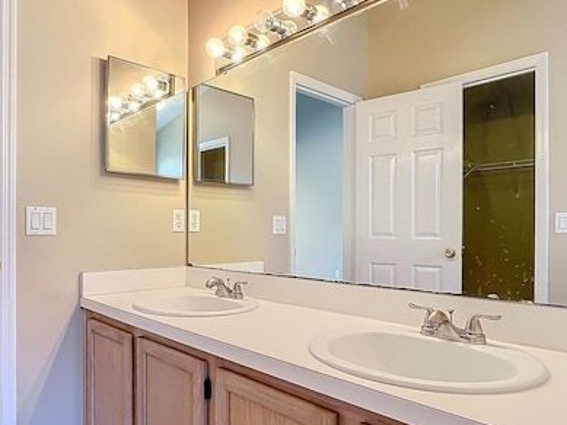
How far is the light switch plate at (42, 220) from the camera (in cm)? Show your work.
Opposite edges: (25, 220), (56, 220)
Actual size ≈ 12.6 cm
Size in the image = 56 − 25 = 31 px
Focal length ≈ 420 px
Depth = focal length × actual size / size in the image = 420 × 12.6 / 31 = 170.7 cm
